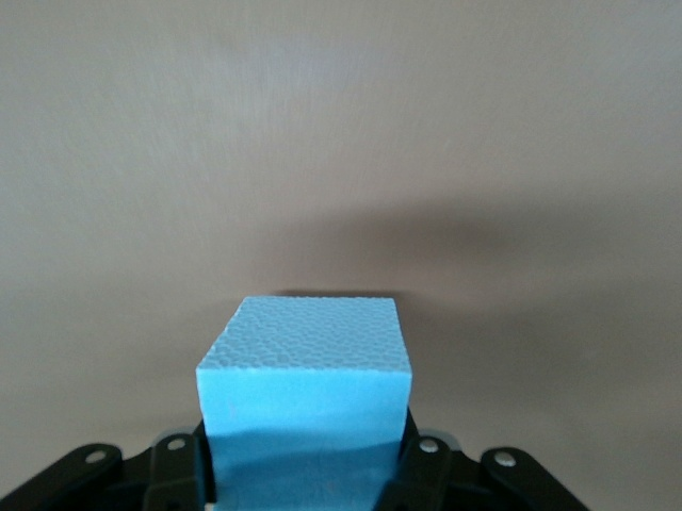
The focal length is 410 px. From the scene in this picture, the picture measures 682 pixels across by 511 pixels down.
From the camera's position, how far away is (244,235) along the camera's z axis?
18.6 centimetres

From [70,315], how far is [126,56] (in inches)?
4.81

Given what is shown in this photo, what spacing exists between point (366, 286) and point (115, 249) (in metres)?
0.117

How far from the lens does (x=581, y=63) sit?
0.546ft

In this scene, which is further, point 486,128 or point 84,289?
point 84,289

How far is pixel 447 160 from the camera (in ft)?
0.577

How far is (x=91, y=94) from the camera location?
0.177m

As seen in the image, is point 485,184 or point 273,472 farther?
point 485,184

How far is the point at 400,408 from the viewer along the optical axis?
11.5 cm

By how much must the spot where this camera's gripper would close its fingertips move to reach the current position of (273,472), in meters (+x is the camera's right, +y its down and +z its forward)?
(-0.010, 0.004, -0.042)

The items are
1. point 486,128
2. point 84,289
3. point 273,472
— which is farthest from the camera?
point 84,289

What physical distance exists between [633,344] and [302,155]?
0.173 m

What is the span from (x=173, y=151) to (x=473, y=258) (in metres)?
0.141

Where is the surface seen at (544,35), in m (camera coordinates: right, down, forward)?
(0.081, -0.090, 0.165)

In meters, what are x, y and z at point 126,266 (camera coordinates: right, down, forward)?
(-0.101, 0.004, 0.191)

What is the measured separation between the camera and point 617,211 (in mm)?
177

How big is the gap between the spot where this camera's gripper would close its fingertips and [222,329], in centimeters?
6.1

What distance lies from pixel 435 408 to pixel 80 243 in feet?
0.604

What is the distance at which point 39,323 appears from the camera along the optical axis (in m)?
0.198

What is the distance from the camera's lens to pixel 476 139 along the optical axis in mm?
174

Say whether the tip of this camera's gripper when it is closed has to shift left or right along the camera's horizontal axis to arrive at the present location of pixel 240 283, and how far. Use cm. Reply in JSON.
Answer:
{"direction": "left", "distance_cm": 3.7}

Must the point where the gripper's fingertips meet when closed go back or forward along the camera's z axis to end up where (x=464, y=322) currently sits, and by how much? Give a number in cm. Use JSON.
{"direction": "forward", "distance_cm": 2.5}

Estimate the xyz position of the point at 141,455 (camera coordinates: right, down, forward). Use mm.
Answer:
(-58, 57, 117)

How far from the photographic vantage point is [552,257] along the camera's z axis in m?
0.182

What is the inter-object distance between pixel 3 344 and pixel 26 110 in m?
0.113

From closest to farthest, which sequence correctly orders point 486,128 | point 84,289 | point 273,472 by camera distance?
point 273,472, point 486,128, point 84,289

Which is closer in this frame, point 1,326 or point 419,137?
point 419,137
